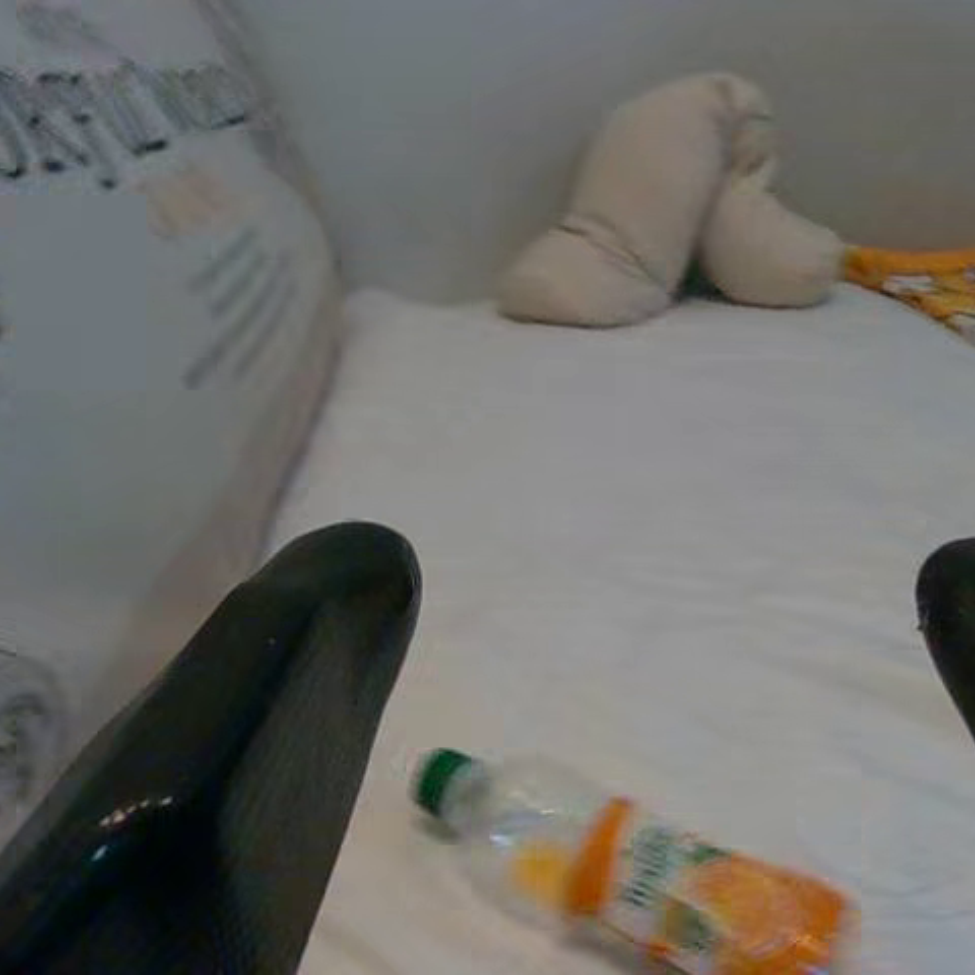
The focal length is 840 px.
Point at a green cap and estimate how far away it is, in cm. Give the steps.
Location: (441, 766)
Edges: (421, 804), (455, 752)
Apparent span = √((455 − 421)² + (804 − 752)²) = 62 px
Actual span ≈ 2.6 cm
Distance = focal length × actual span ÷ apparent span = 840 × 2.6 ÷ 62 = 35.2 cm
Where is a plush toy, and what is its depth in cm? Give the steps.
Location: (675, 181)
Edges: (651, 93), (673, 299)
Apparent span = √((673 − 651)² + (299 − 93)²) = 207 px
Actual span ≈ 25.8 cm
Distance = focal length × actual span ÷ apparent span = 840 × 25.8 ÷ 207 = 104.7 cm
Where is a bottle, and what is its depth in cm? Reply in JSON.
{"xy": [557, 852], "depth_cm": 33.6}
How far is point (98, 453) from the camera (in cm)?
38.2
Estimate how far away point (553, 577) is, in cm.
56.8
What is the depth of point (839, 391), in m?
0.86
